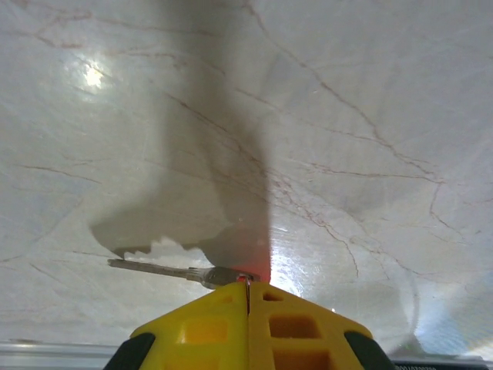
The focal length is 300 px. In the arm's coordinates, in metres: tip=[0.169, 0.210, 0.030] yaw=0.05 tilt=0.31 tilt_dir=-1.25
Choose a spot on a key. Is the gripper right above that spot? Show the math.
Key: at (155, 268)
Where the gripper would land: (242, 244)
Error right in the image ~ -0.034 m
Error up in the image ~ -0.012 m
Image right, in the arm's axes = (cos(yaw), sin(yaw)) = (cos(0.05), sin(0.05)) = (0.999, 0.050)
Image up, in the arm's axes = (-sin(yaw), cos(yaw)) = (-0.050, 0.999)
Move = error right * image right + error up * image up = -0.034 * (0.999, 0.050) + (-0.012) * (-0.050, 0.999) = (-0.033, -0.014) m
Target = tip + move = (0.169, 0.210) + (-0.033, -0.014) = (0.136, 0.196) m
Length of the move = sqrt((-0.033)**2 + (-0.014)**2) = 0.036 m
Lined up (within 0.02 m)? 0.036 >= 0.02, so no
